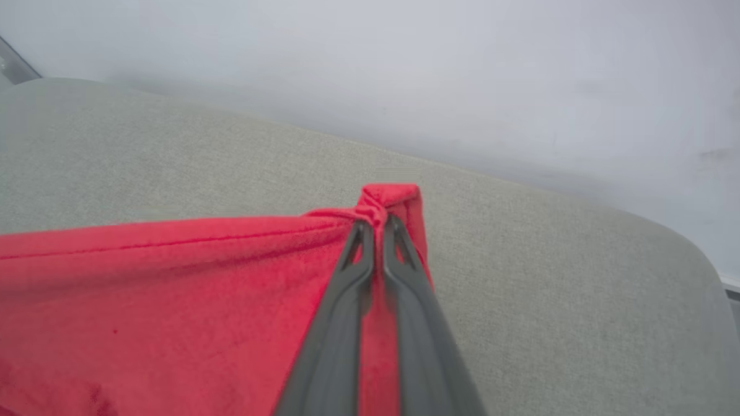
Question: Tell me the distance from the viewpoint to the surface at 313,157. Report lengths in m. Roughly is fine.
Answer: 0.39 meters

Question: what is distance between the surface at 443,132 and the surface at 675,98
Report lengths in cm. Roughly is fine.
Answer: 30 centimeters

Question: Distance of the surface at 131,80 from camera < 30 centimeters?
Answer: nope

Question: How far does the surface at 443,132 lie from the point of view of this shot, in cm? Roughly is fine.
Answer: 51 centimeters

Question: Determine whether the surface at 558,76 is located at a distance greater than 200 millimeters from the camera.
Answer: yep

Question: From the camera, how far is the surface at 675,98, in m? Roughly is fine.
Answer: 0.34 meters

